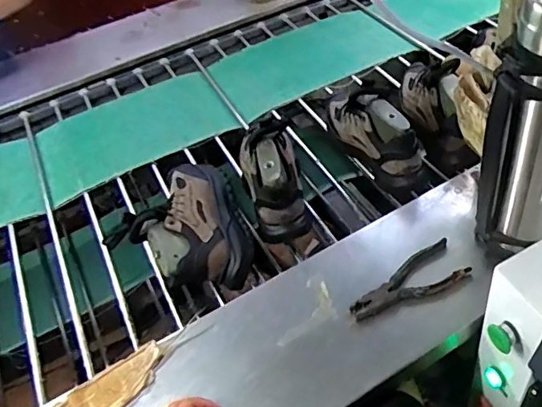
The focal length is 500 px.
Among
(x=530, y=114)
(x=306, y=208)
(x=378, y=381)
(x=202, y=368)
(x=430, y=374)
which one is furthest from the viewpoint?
(x=430, y=374)

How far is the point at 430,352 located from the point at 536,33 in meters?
0.436

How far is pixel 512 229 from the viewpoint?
71.4 cm

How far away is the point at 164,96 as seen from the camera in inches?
52.18

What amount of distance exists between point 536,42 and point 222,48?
1131 mm

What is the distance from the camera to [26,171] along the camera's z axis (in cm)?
121.3

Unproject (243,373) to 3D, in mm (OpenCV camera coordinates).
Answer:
(-33, 236, 711)

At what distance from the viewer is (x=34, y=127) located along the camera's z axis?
54.08 inches

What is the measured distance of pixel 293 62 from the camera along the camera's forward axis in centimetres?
137.6

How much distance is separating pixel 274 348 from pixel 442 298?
0.254 m

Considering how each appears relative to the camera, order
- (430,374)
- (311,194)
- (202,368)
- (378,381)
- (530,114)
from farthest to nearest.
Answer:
1. (311,194)
2. (430,374)
3. (202,368)
4. (378,381)
5. (530,114)

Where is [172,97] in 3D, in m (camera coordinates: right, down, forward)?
(-0.227, -0.259, 1.309)

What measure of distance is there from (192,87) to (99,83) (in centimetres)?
25.1

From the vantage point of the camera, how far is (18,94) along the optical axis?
1.480 metres

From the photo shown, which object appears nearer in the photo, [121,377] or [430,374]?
[121,377]

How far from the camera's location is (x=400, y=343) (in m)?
0.675

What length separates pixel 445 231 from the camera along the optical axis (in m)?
0.795

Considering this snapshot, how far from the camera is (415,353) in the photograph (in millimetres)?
665

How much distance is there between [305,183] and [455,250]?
71.3cm

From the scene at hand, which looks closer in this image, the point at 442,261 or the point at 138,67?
the point at 442,261

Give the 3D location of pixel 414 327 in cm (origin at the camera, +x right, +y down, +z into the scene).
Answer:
(20.6, 17.7, 68.4)

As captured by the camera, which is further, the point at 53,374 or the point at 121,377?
the point at 53,374

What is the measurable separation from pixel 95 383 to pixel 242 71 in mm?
831
